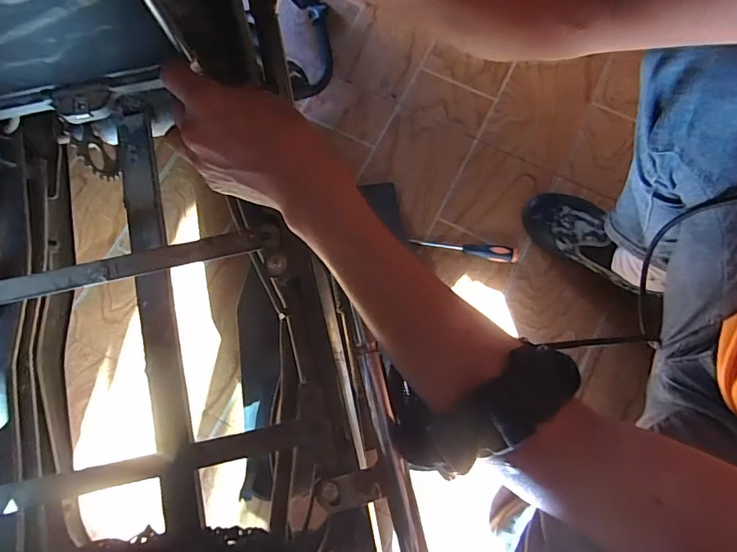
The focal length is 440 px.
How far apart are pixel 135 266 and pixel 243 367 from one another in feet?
1.138

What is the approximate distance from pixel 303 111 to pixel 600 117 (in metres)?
0.522

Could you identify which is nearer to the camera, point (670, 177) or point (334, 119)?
point (670, 177)

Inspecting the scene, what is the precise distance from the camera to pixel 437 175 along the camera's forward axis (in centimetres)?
75.0

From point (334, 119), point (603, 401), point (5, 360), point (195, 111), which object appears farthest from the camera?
point (334, 119)

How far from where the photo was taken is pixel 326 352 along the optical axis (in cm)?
36.4

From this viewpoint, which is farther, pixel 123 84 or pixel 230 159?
pixel 123 84

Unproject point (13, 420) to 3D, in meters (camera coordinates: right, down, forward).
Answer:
(-0.305, 0.124, 0.376)

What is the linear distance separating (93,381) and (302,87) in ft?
1.905

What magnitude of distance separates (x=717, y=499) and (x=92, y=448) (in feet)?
2.368

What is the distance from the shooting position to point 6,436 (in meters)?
0.368

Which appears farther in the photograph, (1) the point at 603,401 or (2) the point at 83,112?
(1) the point at 603,401

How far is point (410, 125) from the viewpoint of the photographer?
2.553ft

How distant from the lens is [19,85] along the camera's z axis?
349mm

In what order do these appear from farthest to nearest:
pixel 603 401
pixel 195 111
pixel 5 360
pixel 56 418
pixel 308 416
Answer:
pixel 603 401
pixel 56 418
pixel 5 360
pixel 308 416
pixel 195 111

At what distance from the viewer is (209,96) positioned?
29.5cm

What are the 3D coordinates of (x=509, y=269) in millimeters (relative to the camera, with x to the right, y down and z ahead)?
(226, -10, 703)

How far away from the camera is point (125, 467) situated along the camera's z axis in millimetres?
344

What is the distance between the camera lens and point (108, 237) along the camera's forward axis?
0.743 meters

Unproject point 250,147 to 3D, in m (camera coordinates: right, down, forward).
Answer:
(-0.079, -0.086, 0.293)

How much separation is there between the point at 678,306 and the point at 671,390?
9.1 cm

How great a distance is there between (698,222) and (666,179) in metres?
0.052

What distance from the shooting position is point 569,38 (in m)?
0.289
